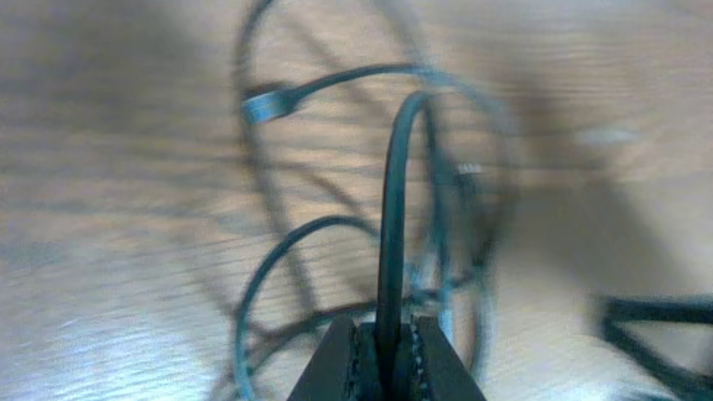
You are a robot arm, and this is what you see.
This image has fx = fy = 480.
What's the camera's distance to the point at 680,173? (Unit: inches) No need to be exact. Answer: The depth is 19in.
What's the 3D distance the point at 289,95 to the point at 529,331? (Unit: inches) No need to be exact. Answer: I get 9in.
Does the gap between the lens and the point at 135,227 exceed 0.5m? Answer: no
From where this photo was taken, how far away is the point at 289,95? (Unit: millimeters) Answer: It's roughly 259mm from the lens.
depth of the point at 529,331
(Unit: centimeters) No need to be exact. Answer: I'd say 33cm.
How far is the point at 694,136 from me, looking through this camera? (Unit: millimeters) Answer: About 504mm from the camera.
